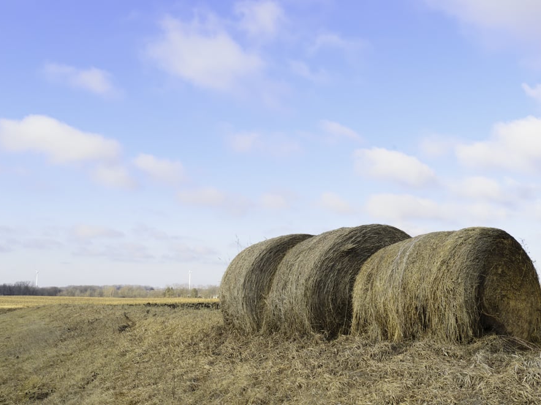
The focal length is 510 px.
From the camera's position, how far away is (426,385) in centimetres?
581

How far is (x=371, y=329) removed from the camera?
846 centimetres

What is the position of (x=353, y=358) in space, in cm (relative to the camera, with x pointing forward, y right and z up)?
(740, 120, -226)

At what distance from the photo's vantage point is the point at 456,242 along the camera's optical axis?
7.73 metres

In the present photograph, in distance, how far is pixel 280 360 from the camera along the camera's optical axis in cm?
826

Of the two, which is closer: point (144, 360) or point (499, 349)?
point (499, 349)

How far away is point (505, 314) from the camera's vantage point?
769 centimetres

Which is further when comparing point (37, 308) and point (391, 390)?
point (37, 308)

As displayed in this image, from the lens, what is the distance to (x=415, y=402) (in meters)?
5.43

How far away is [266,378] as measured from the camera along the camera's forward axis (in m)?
7.34

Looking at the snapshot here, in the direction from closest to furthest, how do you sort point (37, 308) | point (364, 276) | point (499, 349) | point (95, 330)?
point (499, 349) < point (364, 276) < point (95, 330) < point (37, 308)

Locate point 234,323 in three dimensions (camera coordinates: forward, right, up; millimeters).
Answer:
(11371, -786, -2685)

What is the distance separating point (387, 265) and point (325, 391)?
282cm

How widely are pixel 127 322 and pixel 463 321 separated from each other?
411 inches

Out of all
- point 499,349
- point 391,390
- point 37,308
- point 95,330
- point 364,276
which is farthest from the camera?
point 37,308

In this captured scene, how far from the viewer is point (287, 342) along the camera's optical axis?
31.0 ft

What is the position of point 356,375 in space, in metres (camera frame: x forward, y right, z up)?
(6.70, 1.13, -2.27)

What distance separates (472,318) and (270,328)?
4341 mm

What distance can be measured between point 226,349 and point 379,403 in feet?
15.5

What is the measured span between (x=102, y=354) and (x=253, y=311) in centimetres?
395

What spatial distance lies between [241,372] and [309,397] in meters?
1.95

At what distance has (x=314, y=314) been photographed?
30.6 ft

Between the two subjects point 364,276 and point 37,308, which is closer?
point 364,276
